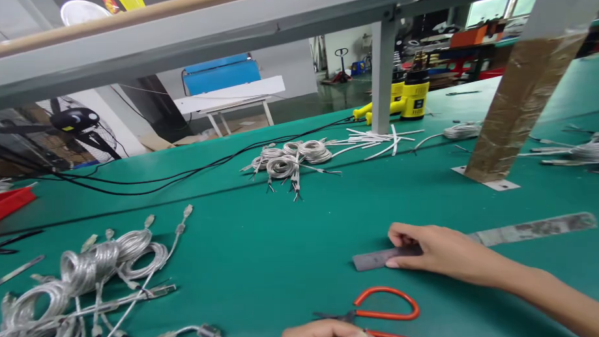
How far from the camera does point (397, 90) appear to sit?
33.55 inches

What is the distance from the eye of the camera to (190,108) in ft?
7.454

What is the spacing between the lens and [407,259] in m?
0.299

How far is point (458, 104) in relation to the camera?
3.078 ft

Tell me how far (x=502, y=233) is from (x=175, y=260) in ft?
1.736

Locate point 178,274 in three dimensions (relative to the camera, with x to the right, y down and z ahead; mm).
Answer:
(-209, 242, 332)

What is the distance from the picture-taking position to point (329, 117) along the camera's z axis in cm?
102.5

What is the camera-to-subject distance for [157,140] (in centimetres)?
273.7

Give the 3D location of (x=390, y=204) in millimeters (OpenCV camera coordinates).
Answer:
(174, 92, 436)

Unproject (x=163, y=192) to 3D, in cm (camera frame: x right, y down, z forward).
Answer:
(-43.4, 10.1, 59.4)

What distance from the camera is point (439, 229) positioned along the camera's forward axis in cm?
29.8

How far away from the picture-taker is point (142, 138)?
2.597 m

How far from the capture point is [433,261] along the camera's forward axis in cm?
27.7
